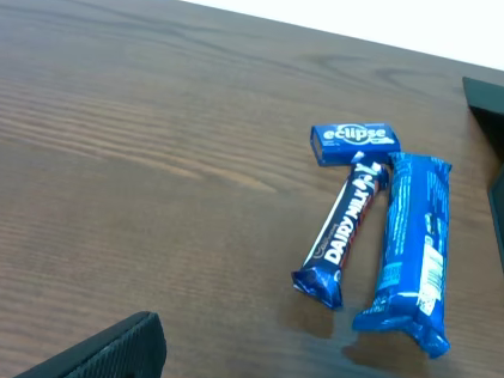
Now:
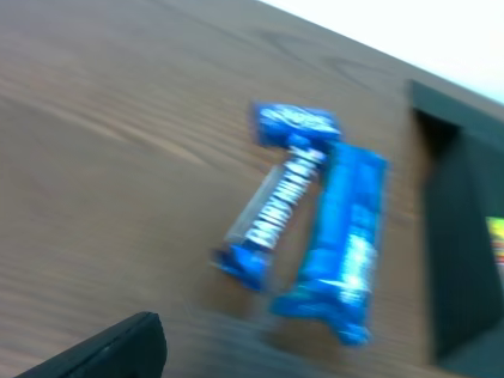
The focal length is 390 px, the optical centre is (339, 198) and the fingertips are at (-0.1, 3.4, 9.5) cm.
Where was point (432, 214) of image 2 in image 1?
[501, 213]
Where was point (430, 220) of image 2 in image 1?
[499, 220]
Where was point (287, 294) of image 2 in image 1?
[370, 311]
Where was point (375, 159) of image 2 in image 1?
[437, 164]
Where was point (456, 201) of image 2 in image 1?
out of view
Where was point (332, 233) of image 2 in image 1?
[404, 245]
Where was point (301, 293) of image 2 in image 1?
[382, 308]
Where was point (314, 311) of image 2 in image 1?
[395, 325]
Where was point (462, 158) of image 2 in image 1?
out of view
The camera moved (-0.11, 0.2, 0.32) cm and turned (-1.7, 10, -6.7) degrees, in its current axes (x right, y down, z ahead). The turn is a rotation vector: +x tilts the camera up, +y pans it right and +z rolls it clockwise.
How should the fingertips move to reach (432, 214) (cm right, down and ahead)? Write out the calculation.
In image 1: (501, 213)
Lens distortion: small
Corrected for the turn = (501, 213) rotated by (1.7, -10, 6.7) degrees = (424, 215)
Parallax in x = 424 - 432 = -8 px, too small to triangulate
Estimated depth: about 34.6 cm
Right of the camera = (x - centre x) * depth / focal length = (432 - 339) * 34.6 / 390 = 8.3 cm
Down from the camera = (y - centre y) * depth / focal length = (214 - 198) * 34.6 / 390 = 1.4 cm
Offset = (right, down, depth) - fingertips = (8.3, 1.4, 34.6) - (-0.1, 3.4, 9.5) = (8.4, -2.0, 25.1) cm
Would closing now pinch that exact spot? no
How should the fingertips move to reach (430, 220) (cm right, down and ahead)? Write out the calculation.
In image 1: (499, 220)
Lens distortion: small
Corrected for the turn = (499, 220) rotated by (1.7, -10, 6.7) degrees = (421, 221)
Parallax in x = 421 - 430 = -9 px, too small to triangulate
Estimated depth: about 34.4 cm
Right of the camera = (x - centre x) * depth / focal length = (430 - 339) * 34.4 / 390 = 8.0 cm
Down from the camera = (y - centre y) * depth / focal length = (220 - 198) * 34.4 / 390 = 1.9 cm
Offset = (right, down, depth) - fingertips = (8.0, 1.9, 34.4) - (-0.1, 3.4, 9.5) = (8.1, -1.5, 24.9) cm
Would closing now pinch that exact spot? no
